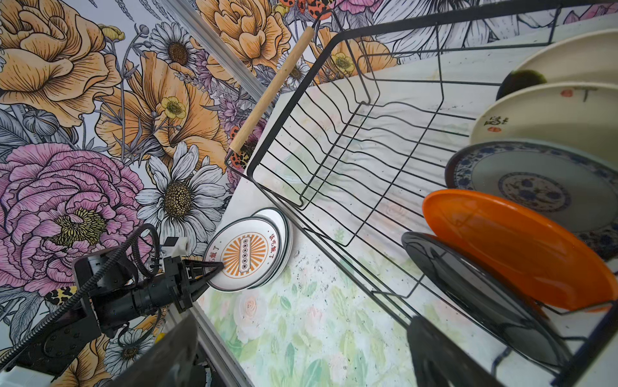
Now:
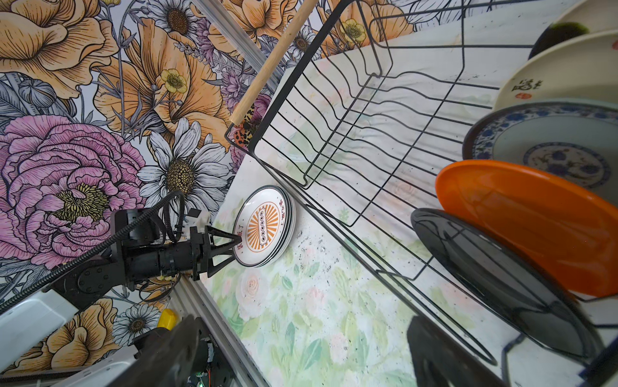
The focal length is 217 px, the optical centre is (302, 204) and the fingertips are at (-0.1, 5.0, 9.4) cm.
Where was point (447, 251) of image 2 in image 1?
[436, 270]
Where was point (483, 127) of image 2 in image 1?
[461, 157]
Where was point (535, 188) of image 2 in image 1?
[507, 215]
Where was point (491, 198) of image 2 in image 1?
[474, 218]
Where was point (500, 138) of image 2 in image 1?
[477, 167]
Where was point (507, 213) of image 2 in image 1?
[488, 232]
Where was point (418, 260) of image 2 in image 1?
[410, 278]
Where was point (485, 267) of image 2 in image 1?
[472, 284]
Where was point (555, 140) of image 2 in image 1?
[522, 170]
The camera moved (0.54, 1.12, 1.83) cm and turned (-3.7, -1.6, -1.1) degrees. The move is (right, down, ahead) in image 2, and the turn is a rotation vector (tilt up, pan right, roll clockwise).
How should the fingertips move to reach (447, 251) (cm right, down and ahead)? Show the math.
Match in image 1: (436, 270)
Lens distortion: small
Corrected for the turn = (436, 270) rotated by (3.7, 1.6, 1.1) degrees = (441, 259)
Shift in y = 259 - 251 = 8 px, too small to triangulate
Estimated depth: about 22.9 cm
Right of the camera: about 15.3 cm
Down from the camera: about 4.6 cm
Offset = (right, down, depth) - fingertips = (15.3, 4.6, 22.9) - (-0.1, 5.0, 9.4) = (15.4, -0.4, 13.5) cm
Between the fingers? no
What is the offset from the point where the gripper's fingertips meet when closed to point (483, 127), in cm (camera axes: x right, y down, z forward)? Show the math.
Match in image 1: (461, 157)
Lens distortion: small
Corrected for the turn = (461, 157) rotated by (3.7, 1.6, 1.1) degrees = (474, 144)
Shift in y = 144 - 127 = 17 px
Pixels from centre = 144 - 204 = -60 px
Depth = (focal length * move down - pixels from centre * move ahead) / shift = (217 * 1.12 - (-60) * 1.83) / 17 = (243.04 - (-109.8)) / 17 = 352.84 / 17 = 20.8 cm
Right of the camera: about 17.4 cm
Down from the camera: about -7.0 cm
Offset = (right, down, depth) - fingertips = (17.4, -7.0, 20.8) - (-0.1, 5.0, 9.4) = (17.5, -12.0, 11.4) cm
Between the fingers? no
